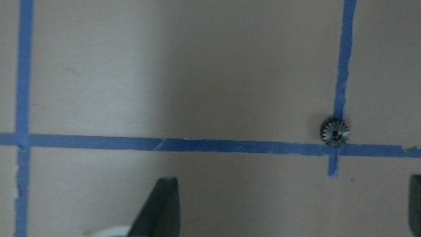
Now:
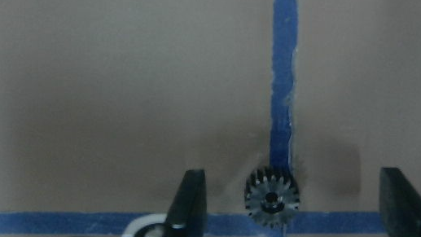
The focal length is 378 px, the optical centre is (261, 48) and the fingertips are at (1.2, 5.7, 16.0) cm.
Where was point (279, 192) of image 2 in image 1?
[339, 129]
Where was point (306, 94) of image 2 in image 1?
[354, 82]
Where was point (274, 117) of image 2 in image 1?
[336, 93]
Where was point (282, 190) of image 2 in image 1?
[341, 129]
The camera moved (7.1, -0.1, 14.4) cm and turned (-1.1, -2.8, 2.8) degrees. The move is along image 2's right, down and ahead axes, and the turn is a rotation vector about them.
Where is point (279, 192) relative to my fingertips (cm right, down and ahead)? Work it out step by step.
In image 1: (339, 129)
Lens distortion: small
Corrected for the turn = (339, 129) rotated by (1.1, 2.8, -2.8) degrees = (362, 118)
Parallax in x = 362 − 279 = 83 px
Pixels from centre = 362 − 261 = 101 px
Depth = (focal length × move right − pixels from centre × move ahead) ÷ parallax = (378 × 7.1 − 101 × 14.4) ÷ 83 = (2683.8 − 1454.4) ÷ 83 = 1229.4 ÷ 83 = 14.8 cm
Right of the camera = (x − centre x) × depth ÷ focal length = (279 − 261) × 14.8 ÷ 378 = 0.7 cm
Down from the camera = (y − centre y) × depth ÷ focal length = (192 − 48) × 14.8 ÷ 378 = 5.6 cm
Offset = (right, down, depth) − fingertips = (0.7, 5.6, 14.8) − (1.2, 5.7, 16.0) = (-0.5, -0.1, -1.2) cm
Between the fingers? yes
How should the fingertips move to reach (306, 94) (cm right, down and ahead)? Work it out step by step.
In image 1: (354, 82)
Lens distortion: small
Corrected for the turn = (354, 82) rotated by (1.1, 2.8, -2.8) degrees = (375, 70)
Parallax in x = 375 − 306 = 69 px
Pixels from centre = 375 − 261 = 114 px
Depth = (focal length × move right − pixels from centre × move ahead) ÷ parallax = (378 × 7.1 − 114 × 14.4) ÷ 69 = (2683.8 − 1641.6) ÷ 69 = 1042.2 ÷ 69 = 15.1 cm
Right of the camera = (x − centre x) × depth ÷ focal length = (306 − 261) × 15.1 ÷ 378 = 1.8 cm
Down from the camera = (y − centre y) × depth ÷ focal length = (94 − 48) × 15.1 ÷ 378 = 1.8 cm
Offset = (right, down, depth) − fingertips = (1.8, 1.8, 15.1) − (1.2, 5.7, 16.0) = (0.6, -3.9, -0.9) cm
Between the fingers? no
